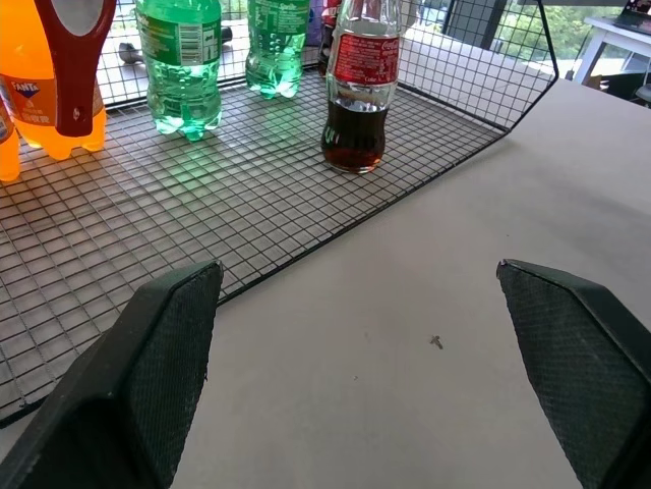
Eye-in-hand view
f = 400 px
Input: Which is further into the scene, the spot at (537,323) or the spot at (50,274)?
Output: The farther one is the spot at (50,274).
Input: Which is further into the scene, the spot at (519,289) or the spot at (238,238)?
Output: The farther one is the spot at (238,238).
Input: how far away is the spot at (91,94) from the camera in this shot
Output: The camera is 20.6 cm from the spot at (91,94).
Input: What is the distance between the camera and the spot at (276,300)?
Output: Somewhere near 22.5 cm.
Input: what depth is the spot at (30,262) at
Output: That's 22.6 cm.
